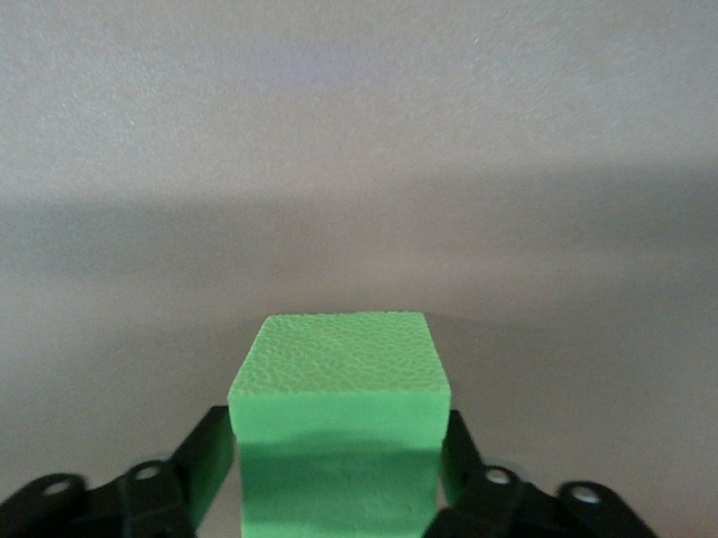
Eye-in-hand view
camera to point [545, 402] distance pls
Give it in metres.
0.18 metres
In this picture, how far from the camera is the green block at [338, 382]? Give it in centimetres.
12 centimetres
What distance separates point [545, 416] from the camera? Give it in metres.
0.18 metres
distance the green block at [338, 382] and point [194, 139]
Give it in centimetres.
10 centimetres
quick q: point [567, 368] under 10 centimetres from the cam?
no
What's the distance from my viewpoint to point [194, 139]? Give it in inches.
6 inches
